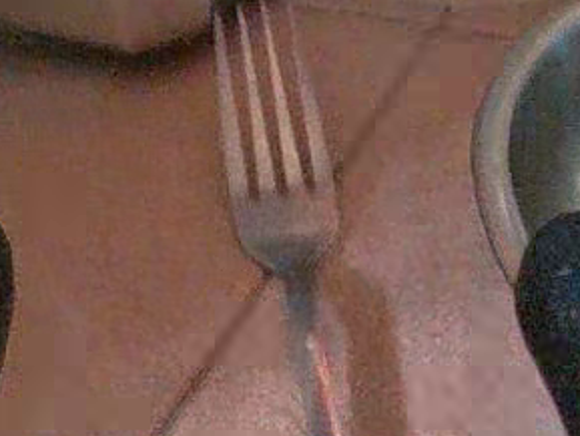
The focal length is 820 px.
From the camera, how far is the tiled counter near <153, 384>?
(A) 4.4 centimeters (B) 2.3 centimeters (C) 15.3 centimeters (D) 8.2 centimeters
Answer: C
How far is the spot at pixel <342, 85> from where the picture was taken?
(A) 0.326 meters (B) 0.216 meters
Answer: B
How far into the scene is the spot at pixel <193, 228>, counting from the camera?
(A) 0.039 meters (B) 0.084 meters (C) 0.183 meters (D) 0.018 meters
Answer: C
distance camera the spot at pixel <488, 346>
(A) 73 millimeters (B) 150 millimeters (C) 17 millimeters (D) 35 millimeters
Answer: B
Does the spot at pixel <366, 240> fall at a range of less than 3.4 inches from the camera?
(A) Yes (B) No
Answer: B
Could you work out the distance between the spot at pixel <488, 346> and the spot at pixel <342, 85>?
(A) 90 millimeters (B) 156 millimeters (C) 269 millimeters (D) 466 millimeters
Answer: A
